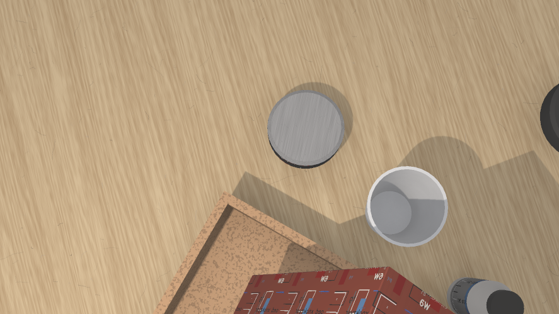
pixel x=234, y=233 or the bottle at x=483, y=298 nearer to camera
The bottle at x=483, y=298.
Between the bottle at x=483, y=298 and the can at x=305, y=129, what's the distance? In meters, please.
0.251 m.
For the log: distance between pixel x=371, y=285 and pixel x=224, y=193? In meters, please.
0.255 m.
I'd like the distance from the camera to pixel x=234, y=272. In meters, please.
0.715 m.
